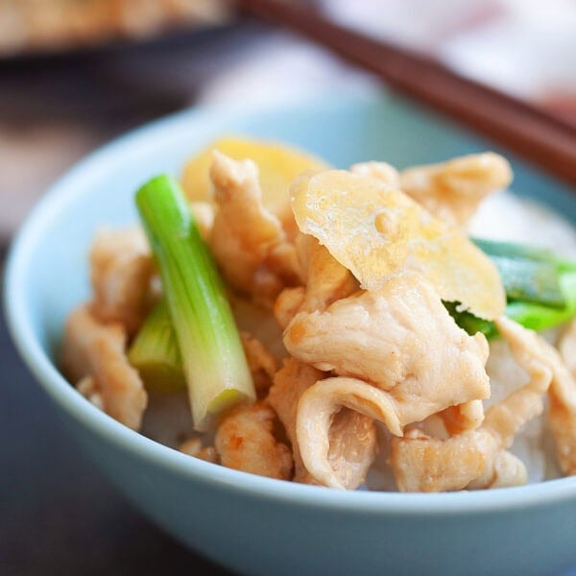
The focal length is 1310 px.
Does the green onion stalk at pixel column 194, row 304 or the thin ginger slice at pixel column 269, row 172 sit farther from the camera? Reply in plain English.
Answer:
Between the green onion stalk at pixel column 194, row 304 and the thin ginger slice at pixel column 269, row 172, the more distant from the lens is the thin ginger slice.
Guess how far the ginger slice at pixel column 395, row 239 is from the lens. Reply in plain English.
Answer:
Looking through the camera, the ginger slice at pixel column 395, row 239 is about 23.8 centimeters away.
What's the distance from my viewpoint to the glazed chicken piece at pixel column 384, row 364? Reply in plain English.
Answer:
The distance from the camera to the glazed chicken piece at pixel column 384, row 364 is 23.0 centimeters.
